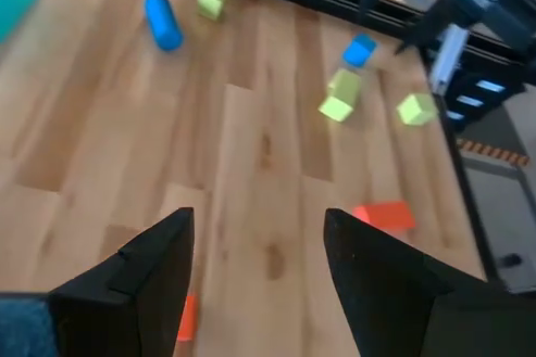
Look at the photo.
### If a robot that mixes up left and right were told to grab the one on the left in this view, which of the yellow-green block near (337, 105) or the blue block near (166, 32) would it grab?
the yellow-green block

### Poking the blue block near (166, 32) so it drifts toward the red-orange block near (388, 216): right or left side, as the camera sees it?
left

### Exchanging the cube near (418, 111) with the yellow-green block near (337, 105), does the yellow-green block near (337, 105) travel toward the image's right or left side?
right

